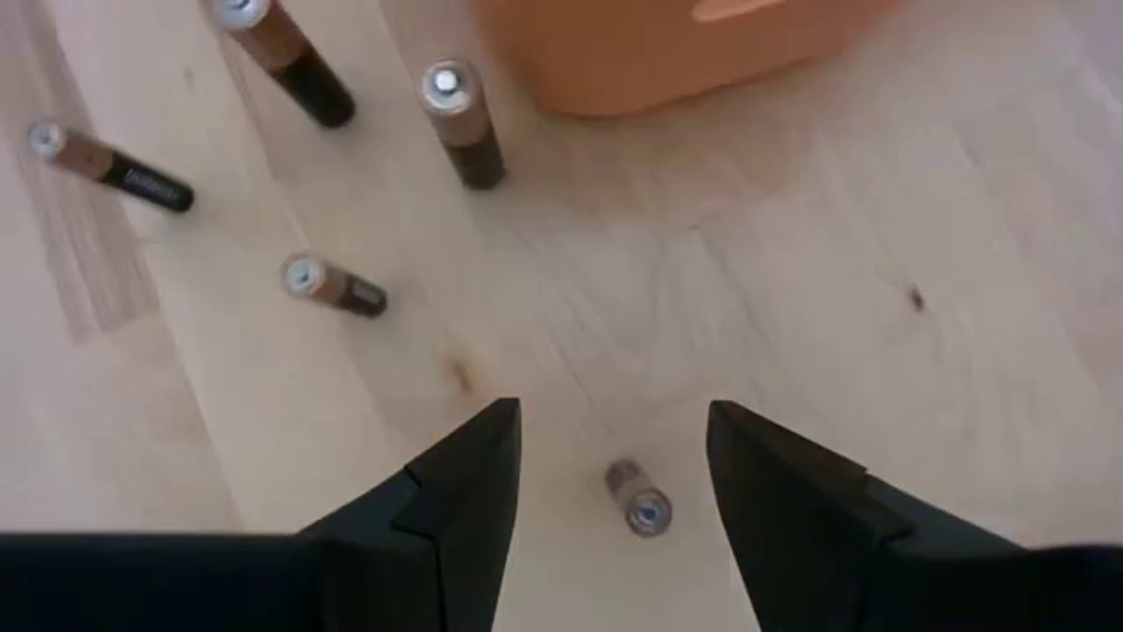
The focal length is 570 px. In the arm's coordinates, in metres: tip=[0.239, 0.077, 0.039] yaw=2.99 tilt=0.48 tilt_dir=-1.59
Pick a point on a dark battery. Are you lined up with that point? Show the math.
Dark battery: at (450, 93)
Going straight down, the gripper lands at: (615, 406)
Offset right in the image ≈ -0.035 m
Offset up in the image ≈ 0.065 m
Image right, in the arm's axes = (cos(yaw), sin(yaw)) = (cos(2.99), sin(2.99)) = (-0.989, 0.151)
Image up, in the arm's axes = (-sin(yaw), cos(yaw)) = (-0.151, -0.989)
Move = offset right · image right + offset up · image up = -0.035 · (-0.989, 0.151) + 0.065 · (-0.151, -0.989) = (0.025, -0.070) m
New position = tip + move = (0.239, 0.077) + (0.025, -0.070) = (0.264, 0.007) m
Length of the move = √(0.025² + (-0.070)²) = 0.074 m
Lined up (within 0.02 m)? 0.074 ≥ 0.02, so no
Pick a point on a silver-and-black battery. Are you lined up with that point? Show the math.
Silver-and-black battery: at (641, 501)
Going straight down, the gripper lands at: (615, 406)
Offset right in the image ≈ 0.007 m
Offset up in the image ≈ -0.026 m
Image right, in the arm's axes = (cos(yaw), sin(yaw)) = (cos(2.99), sin(2.99)) = (-0.989, 0.151)
Image up, in the arm's axes = (-sin(yaw), cos(yaw)) = (-0.151, -0.989)
Move = offset right · image right + offset up · image up = 0.007 · (-0.989, 0.151) + (-0.026) · (-0.151, -0.989) = (-0.003, 0.027) m
New position = tip + move = (0.239, 0.077) + (-0.003, 0.027) = (0.236, 0.104) m
Length of the move = √((-0.003)² + 0.027²) = 0.027 m
Lined up (within 0.02 m)? 0.027 ≥ 0.02, so no
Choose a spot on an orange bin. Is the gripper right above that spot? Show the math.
Orange bin: at (609, 58)
Going straight down, the gripper lands at: (615, 406)
Offset right in the image ≈ -0.002 m
Offset up in the image ≈ 0.078 m
Image right, in the arm's axes = (cos(yaw), sin(yaw)) = (cos(2.99), sin(2.99)) = (-0.989, 0.151)
Image up, in the arm's axes = (-sin(yaw), cos(yaw)) = (-0.151, -0.989)
Move = offset right · image right + offset up · image up = -0.002 · (-0.989, 0.151) + 0.078 · (-0.151, -0.989) = (-0.010, -0.077) m
New position = tip + move = (0.239, 0.077) + (-0.010, -0.077) = (0.229, 0.000) m
Length of the move = √((-0.010)² + (-0.077)²) = 0.078 m
Lined up (within 0.02 m)? 0.078 ≥ 0.02, so no
